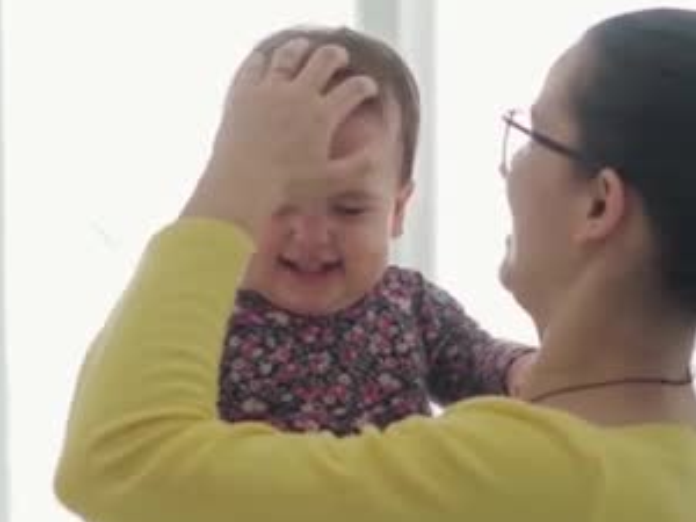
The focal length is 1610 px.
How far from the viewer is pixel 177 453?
834 mm

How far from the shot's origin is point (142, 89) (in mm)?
2837

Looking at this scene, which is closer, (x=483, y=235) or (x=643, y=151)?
(x=643, y=151)

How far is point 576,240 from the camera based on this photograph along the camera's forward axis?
3.26 ft

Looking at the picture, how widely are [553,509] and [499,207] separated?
2012 mm

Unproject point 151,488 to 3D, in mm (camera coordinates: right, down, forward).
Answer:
(-102, 118, 832)

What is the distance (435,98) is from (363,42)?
64.8 inches

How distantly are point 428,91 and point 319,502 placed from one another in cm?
205

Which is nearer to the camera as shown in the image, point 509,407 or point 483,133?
point 509,407

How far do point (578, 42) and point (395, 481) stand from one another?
32 centimetres

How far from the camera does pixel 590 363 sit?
1020 millimetres

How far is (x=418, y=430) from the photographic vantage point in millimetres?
891

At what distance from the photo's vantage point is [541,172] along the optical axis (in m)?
1.00

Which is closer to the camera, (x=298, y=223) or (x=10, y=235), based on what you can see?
(x=298, y=223)

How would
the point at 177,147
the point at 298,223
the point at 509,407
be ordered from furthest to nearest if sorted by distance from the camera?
the point at 177,147 > the point at 298,223 > the point at 509,407

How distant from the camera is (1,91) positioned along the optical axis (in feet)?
9.26

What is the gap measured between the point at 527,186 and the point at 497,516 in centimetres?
23

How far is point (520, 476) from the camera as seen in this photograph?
877 millimetres

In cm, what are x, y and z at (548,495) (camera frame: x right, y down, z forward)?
(11, 13, 88)

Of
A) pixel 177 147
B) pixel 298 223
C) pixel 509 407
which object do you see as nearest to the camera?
pixel 509 407

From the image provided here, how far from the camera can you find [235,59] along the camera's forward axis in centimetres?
284

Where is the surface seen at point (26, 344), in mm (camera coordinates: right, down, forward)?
(-579, 150, 2871)

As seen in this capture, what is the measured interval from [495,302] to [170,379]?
6.65ft
